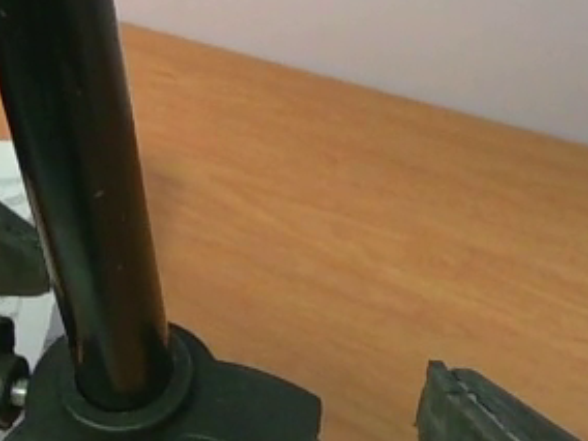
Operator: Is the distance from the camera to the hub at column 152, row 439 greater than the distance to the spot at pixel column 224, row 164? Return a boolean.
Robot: false
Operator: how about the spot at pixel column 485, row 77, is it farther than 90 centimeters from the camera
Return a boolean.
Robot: false
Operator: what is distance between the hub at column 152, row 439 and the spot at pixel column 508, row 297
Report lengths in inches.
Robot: 15.7 inches
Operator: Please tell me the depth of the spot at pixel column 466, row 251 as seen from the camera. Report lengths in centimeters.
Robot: 55.2 centimeters
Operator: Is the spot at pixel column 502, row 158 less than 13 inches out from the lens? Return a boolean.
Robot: false
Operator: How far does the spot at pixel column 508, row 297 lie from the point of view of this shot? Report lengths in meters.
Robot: 0.522 meters
